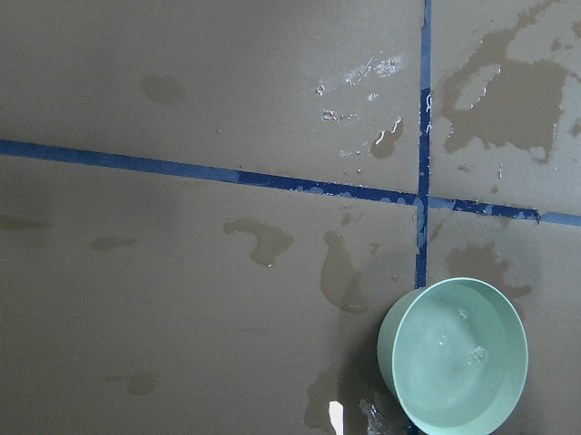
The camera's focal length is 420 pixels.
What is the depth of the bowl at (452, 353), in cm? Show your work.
Real size ≈ 12.0 cm
Opposite edges: (378, 356), (527, 356)
Apparent size = 527 - 378 = 149 px
Distance from the camera = focal length · real size / apparent size = 420 · 12.0 / 149 = 33.8 cm
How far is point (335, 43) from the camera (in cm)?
35.3
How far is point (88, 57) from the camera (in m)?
0.29
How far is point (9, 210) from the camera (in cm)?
27.4
